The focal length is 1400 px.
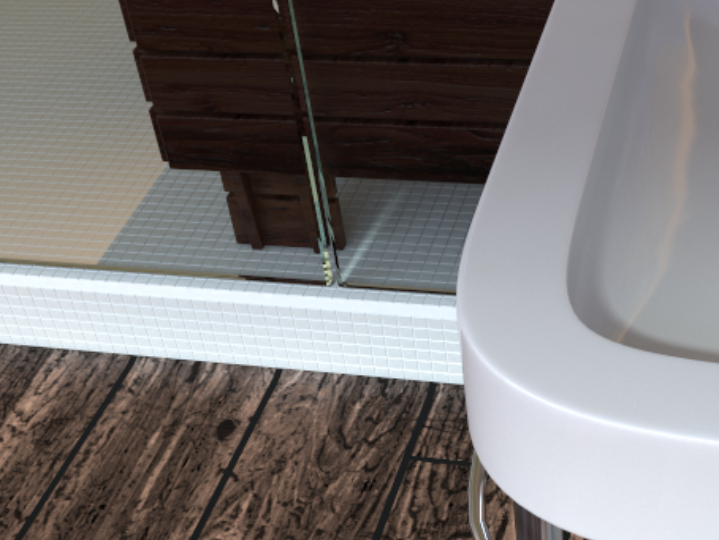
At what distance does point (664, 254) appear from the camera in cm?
79

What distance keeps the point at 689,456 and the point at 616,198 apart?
0.86ft

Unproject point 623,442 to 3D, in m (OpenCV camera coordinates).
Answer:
(0.11, 0.07, 0.60)

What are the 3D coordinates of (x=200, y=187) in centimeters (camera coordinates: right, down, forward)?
(-20, -10, 173)

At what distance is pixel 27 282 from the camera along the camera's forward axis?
1.90 metres

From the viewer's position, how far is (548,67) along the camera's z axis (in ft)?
2.82

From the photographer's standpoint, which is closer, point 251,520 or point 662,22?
point 662,22

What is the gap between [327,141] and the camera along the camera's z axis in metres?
1.64

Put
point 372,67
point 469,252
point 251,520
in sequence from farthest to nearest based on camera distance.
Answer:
1. point 251,520
2. point 372,67
3. point 469,252

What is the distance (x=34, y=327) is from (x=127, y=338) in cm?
14

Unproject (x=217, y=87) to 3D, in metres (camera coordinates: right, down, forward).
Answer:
(-0.16, -0.21, 1.62)

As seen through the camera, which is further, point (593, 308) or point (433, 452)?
point (433, 452)

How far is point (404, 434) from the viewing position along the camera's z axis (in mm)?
1752

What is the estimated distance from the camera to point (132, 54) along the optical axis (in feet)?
5.33

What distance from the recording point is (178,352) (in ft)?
6.28

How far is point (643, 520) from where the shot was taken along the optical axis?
2.06ft

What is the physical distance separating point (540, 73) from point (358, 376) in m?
1.04

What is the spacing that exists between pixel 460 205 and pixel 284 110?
0.23m

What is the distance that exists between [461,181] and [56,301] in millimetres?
617

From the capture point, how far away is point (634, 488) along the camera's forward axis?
61 centimetres

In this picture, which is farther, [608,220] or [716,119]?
[716,119]

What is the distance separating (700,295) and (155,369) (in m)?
1.25

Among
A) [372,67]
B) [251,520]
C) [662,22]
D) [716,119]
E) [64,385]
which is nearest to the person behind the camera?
[716,119]
